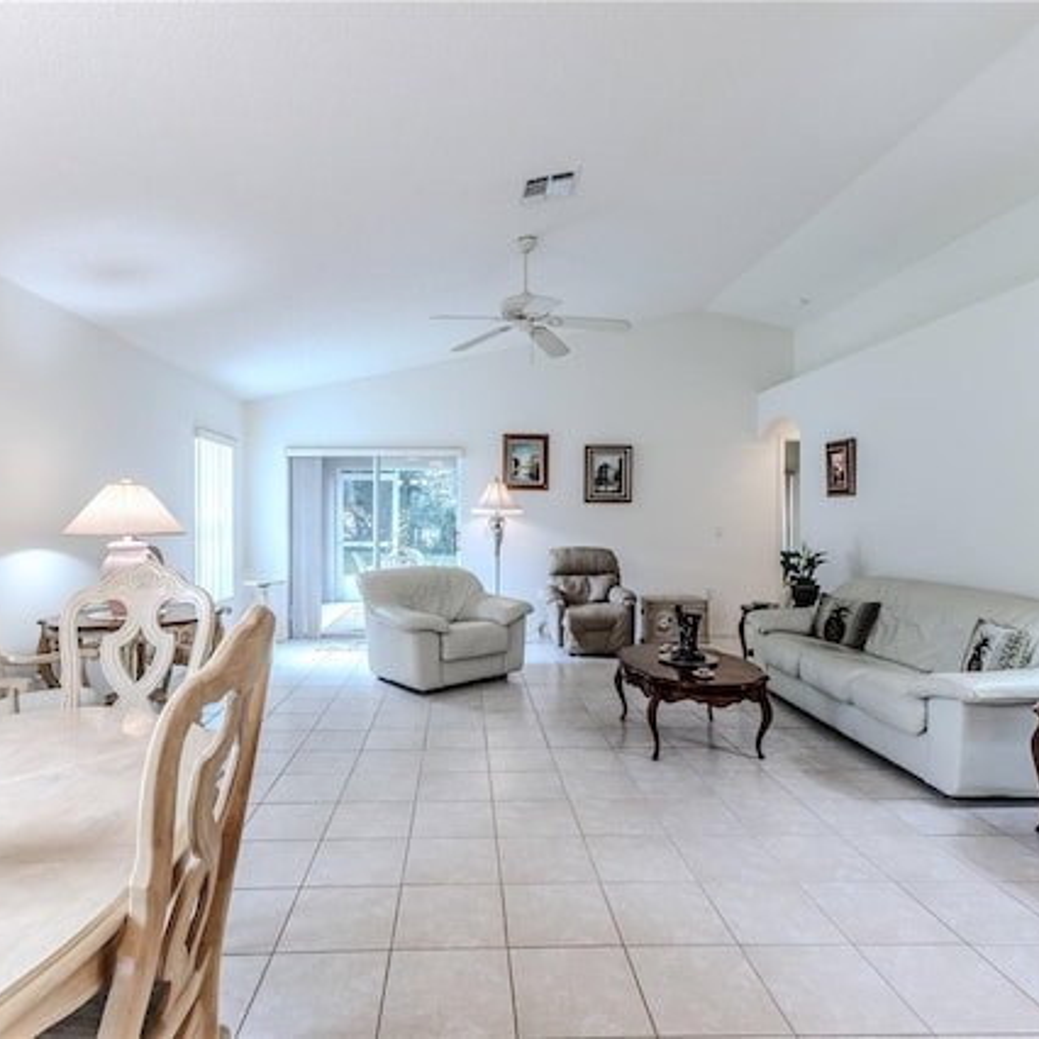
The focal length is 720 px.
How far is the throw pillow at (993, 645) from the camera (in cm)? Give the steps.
Edge pixels: (968, 644), (1031, 644)
Real size ≈ 33.1 cm
Size in pixels = 1031 - 968 = 63 px
Depth = focal length * real size / size in pixels = 720 * 33.1 / 63 = 378.3 cm
